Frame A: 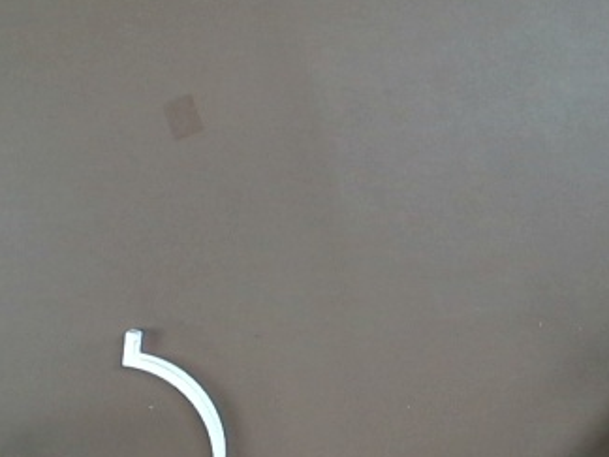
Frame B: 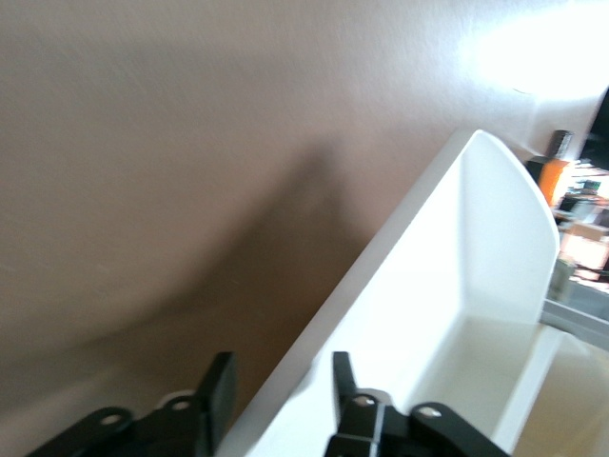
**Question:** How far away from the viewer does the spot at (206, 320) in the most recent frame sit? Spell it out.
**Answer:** twenty-three centimetres

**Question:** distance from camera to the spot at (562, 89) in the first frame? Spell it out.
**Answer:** fifty-six centimetres

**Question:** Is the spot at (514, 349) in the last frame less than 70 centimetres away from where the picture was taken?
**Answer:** yes

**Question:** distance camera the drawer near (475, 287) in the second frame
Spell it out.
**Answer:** thirty-three centimetres

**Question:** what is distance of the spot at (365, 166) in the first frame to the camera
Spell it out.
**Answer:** fifty-six centimetres

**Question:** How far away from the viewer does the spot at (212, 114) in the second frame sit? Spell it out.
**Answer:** eighteen centimetres

